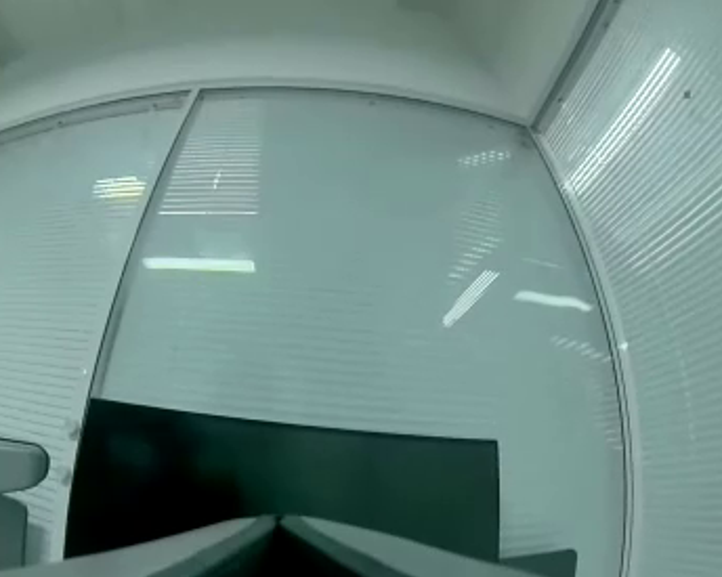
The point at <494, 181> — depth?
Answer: Roughly 39.8 in
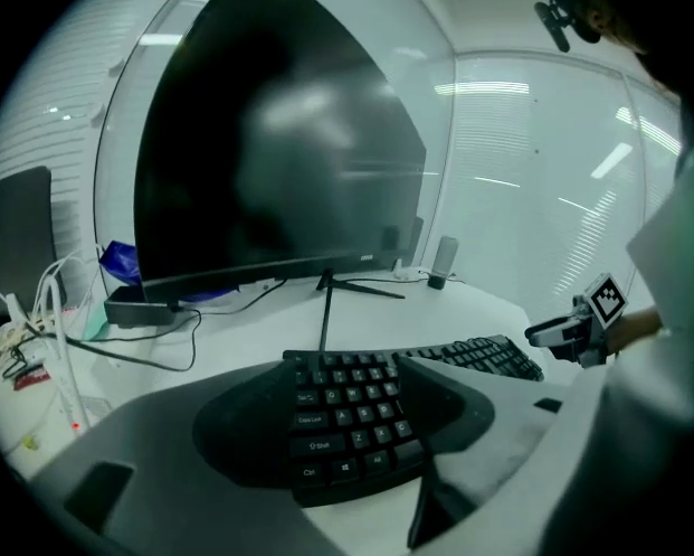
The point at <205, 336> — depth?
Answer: Roughly 7.6 in
